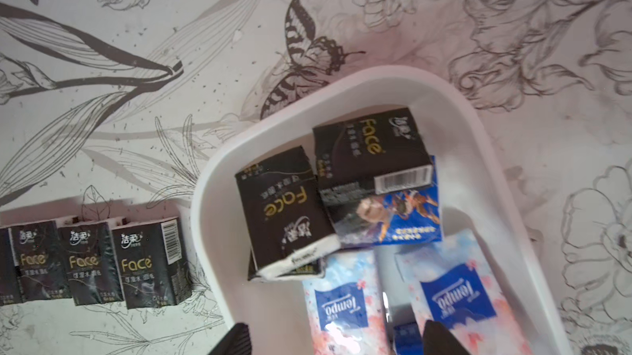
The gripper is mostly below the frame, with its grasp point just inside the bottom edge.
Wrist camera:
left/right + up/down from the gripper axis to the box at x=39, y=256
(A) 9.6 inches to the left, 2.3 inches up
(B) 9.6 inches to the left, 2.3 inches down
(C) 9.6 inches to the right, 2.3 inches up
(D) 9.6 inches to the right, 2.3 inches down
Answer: (B) 9.6 inches to the left, 2.3 inches down
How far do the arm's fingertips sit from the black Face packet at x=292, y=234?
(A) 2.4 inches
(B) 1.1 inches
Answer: (A) 2.4 inches
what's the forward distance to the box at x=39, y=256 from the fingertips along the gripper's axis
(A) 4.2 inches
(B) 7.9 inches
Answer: (A) 4.2 inches
